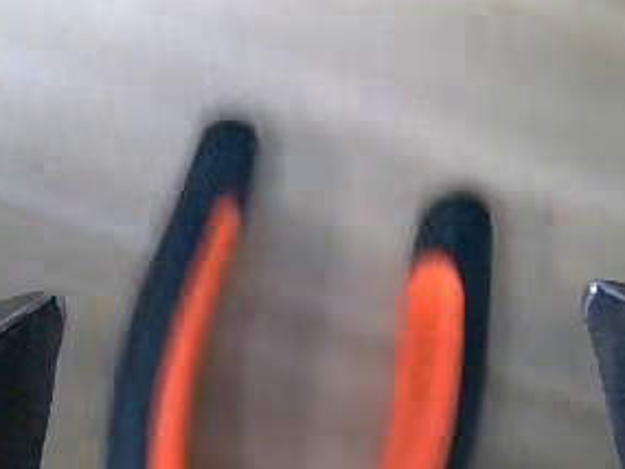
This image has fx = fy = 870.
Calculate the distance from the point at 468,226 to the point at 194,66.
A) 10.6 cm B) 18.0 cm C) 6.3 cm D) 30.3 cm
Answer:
C) 6.3 cm
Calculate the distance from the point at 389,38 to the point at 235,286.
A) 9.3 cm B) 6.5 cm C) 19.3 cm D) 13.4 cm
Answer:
B) 6.5 cm
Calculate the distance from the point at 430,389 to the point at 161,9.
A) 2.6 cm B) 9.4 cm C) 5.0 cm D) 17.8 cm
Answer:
B) 9.4 cm
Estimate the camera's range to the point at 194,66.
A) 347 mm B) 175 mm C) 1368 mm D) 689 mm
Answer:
B) 175 mm
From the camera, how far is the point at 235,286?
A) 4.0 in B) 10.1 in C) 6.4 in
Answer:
C) 6.4 in
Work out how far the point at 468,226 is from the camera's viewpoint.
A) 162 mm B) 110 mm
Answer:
A) 162 mm
